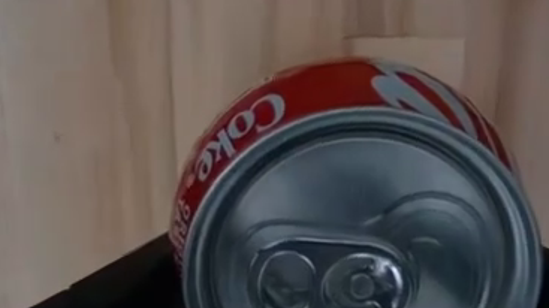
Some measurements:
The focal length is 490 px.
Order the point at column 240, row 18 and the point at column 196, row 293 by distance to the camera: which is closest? the point at column 196, row 293
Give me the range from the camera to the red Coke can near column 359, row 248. approximately 7.6 cm
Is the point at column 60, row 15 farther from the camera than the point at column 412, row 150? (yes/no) yes
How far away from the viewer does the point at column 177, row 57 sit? approximately 19.2 cm
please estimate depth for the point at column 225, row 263 approximately 8.0 cm
